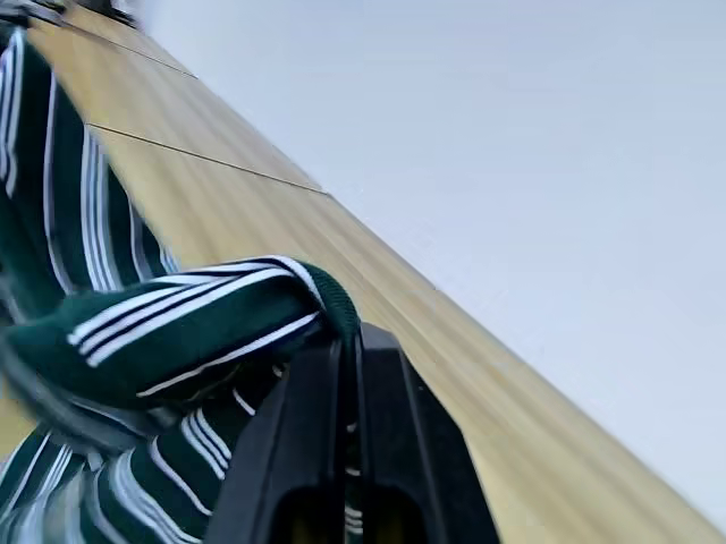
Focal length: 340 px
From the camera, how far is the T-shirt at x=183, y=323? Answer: roughly 8 centimetres
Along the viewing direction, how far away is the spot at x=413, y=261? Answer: roughly 74 centimetres
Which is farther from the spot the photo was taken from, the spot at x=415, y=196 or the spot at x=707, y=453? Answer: the spot at x=415, y=196
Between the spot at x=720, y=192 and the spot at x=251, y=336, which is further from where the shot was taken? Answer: the spot at x=720, y=192
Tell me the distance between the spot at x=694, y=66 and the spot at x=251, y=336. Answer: roughly 66 centimetres
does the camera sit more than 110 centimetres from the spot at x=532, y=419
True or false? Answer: false
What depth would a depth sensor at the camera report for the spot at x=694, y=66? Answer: roughly 44 centimetres
